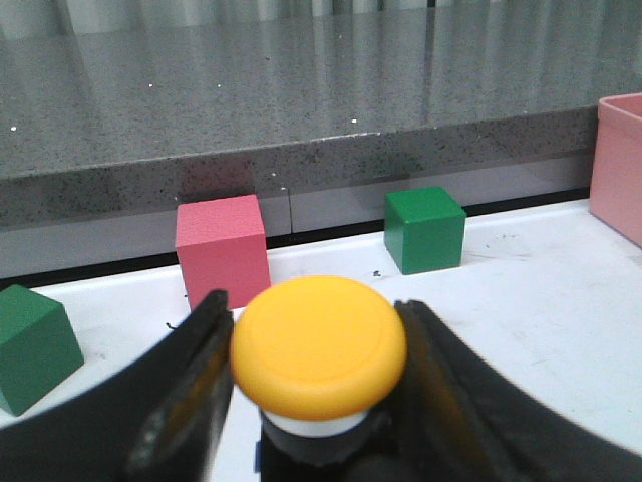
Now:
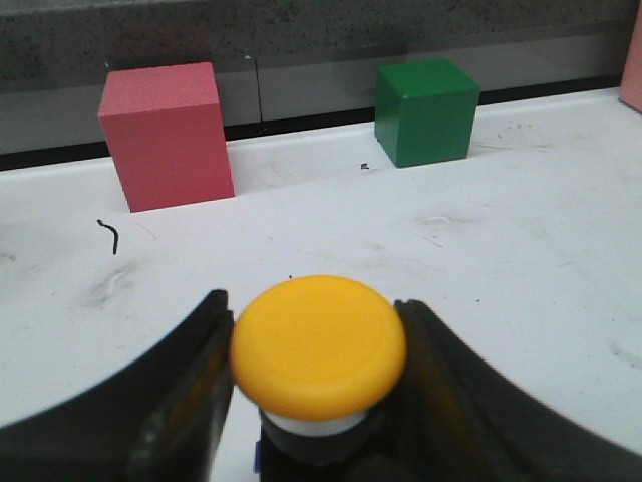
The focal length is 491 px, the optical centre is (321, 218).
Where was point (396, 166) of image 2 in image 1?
[402, 273]
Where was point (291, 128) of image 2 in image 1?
[316, 237]
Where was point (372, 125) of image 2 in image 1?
[382, 235]
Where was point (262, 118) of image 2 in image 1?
[292, 231]
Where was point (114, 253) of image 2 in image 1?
hidden
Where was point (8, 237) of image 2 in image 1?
[98, 337]
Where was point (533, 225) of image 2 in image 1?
[512, 327]
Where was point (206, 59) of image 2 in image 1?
[251, 192]
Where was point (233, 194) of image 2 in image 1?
hidden
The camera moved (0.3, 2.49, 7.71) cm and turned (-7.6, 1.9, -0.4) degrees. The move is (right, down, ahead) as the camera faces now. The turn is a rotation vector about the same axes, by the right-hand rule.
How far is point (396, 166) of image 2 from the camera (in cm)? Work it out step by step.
Match in image 1: (402, 273)
Lens distortion: small
Corrected for the turn = (402, 273) rotated by (7.6, -1.9, 0.4) degrees = (385, 208)
Shift in y = 208 - 166 = 42 px
Pixels from centre = 208 - 218 = -10 px
Depth = (focal length · move down - pixels from centre · move ahead) / shift = (491 · 2.49 - (-10) · 7.71) / 42 = (1222.59 - (-77.1)) / 42 = 1299.69 / 42 = 30.9 cm
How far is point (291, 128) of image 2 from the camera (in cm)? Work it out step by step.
Match in image 1: (316, 237)
Lens distortion: small
Corrected for the turn = (316, 237) rotated by (7.6, -1.9, 0.4) degrees = (300, 172)
Shift in y = 172 - 128 = 44 px
Pixels from centre = 172 - 218 = -46 px
Depth = (focal length · move down - pixels from centre · move ahead) / shift = (491 · 2.49 - (-46) · 7.71) / 44 = (1222.59 - (-354.66)) / 44 = 1577.25 / 44 = 35.8 cm
